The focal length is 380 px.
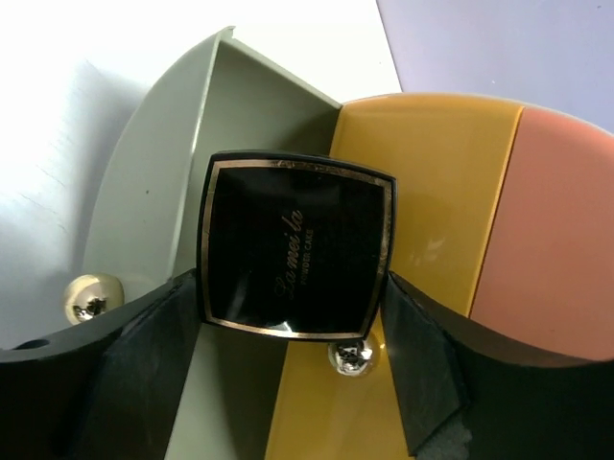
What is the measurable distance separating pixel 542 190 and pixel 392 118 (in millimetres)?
68

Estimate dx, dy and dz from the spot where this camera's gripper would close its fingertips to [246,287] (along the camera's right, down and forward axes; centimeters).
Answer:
(-1.4, 0.1, -2.2)

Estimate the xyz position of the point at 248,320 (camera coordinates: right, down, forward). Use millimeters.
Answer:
(-20, 29, 130)

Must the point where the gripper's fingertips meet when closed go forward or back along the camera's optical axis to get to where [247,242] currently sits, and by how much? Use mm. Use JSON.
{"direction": "back", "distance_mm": 24}

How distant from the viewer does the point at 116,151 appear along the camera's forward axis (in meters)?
0.165

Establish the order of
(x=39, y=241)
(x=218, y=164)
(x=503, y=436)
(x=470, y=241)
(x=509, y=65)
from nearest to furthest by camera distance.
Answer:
(x=503, y=436) → (x=218, y=164) → (x=470, y=241) → (x=39, y=241) → (x=509, y=65)

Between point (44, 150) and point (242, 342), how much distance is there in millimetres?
136

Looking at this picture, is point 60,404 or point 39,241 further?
point 39,241

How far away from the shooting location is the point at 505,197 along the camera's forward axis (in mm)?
140

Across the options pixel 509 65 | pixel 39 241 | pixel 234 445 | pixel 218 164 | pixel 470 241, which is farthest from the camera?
pixel 509 65

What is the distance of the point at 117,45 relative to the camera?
0.186m

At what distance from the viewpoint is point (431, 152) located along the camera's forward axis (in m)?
0.157

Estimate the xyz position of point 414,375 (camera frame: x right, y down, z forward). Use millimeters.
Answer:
(30, 39, 104)

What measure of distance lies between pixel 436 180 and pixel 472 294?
4.8cm

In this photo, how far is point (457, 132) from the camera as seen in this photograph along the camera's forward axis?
5.97 inches

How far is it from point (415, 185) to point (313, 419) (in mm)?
119

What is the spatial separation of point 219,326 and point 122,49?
6.01 inches

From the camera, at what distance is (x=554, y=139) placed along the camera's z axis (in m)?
0.134

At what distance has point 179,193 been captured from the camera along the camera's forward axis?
0.127 metres

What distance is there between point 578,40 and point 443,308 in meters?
0.322

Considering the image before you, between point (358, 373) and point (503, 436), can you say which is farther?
point (358, 373)

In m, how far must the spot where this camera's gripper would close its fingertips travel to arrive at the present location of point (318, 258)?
0.025

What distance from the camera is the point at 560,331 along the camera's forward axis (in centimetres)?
12.7

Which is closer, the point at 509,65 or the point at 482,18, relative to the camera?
the point at 482,18

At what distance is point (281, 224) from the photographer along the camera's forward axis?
0.409 ft

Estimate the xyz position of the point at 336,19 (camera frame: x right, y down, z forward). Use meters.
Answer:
(0.024, -0.179, 0.308)

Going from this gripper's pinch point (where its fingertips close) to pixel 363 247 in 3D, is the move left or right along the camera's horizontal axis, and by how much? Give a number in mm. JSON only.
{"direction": "right", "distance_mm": 26}
